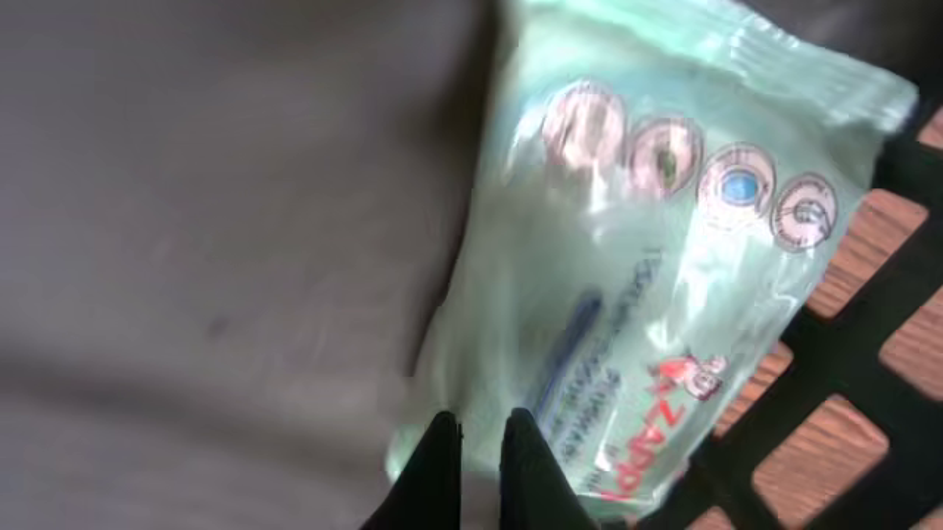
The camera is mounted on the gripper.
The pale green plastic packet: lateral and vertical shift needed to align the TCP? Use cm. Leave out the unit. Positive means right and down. 6.1, -4.8
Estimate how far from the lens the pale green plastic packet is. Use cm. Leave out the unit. 13.3
